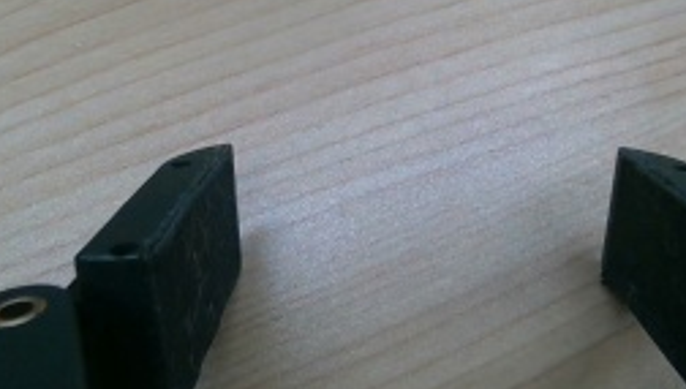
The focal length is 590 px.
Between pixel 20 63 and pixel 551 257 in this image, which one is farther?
pixel 20 63

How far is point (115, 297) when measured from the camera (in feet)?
0.211

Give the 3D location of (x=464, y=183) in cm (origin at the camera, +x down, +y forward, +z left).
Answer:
(-0.2, 11.3, -2.3)

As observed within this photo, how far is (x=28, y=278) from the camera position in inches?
4.25

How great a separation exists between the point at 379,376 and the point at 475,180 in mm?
41

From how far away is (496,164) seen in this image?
115 millimetres

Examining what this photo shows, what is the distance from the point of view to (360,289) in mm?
105

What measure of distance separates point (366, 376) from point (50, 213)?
0.217 ft

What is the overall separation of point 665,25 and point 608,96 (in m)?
0.026

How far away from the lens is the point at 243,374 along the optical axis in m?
0.100

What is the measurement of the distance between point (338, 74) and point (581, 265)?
62 millimetres

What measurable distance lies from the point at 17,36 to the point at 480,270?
0.113m

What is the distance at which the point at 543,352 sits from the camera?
0.325 feet

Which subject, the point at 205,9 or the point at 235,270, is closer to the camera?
the point at 235,270

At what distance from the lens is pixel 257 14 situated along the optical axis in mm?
134

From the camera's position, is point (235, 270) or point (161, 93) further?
point (161, 93)

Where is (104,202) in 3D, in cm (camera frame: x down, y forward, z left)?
(0.1, 11.4, 4.5)

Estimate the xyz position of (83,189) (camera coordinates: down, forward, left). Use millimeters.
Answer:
(-1, 116, 50)

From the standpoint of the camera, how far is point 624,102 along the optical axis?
12.1 cm

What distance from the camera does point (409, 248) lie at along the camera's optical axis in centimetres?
10.8
